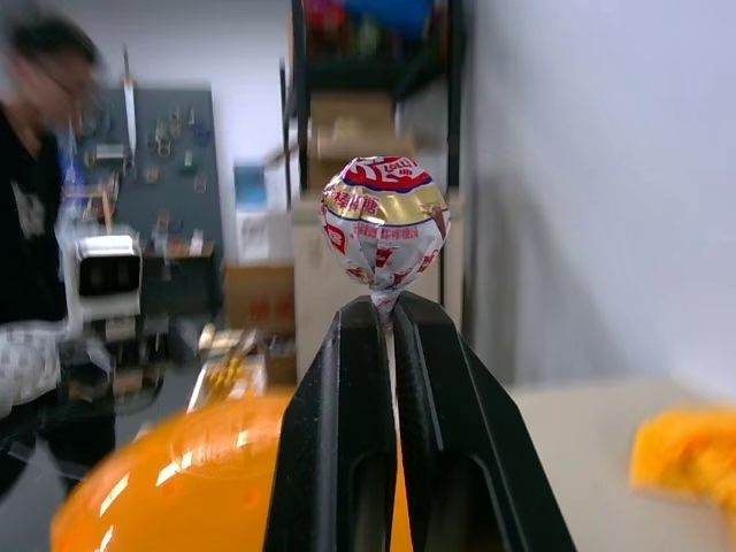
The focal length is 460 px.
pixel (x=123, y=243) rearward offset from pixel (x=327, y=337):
23.3 cm
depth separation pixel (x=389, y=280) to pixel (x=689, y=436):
40.5 cm
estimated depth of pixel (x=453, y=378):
6.7 cm
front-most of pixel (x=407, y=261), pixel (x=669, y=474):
pixel (x=407, y=261)
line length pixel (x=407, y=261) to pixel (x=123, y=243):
28.2 cm
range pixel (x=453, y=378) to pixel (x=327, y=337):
2.5 cm
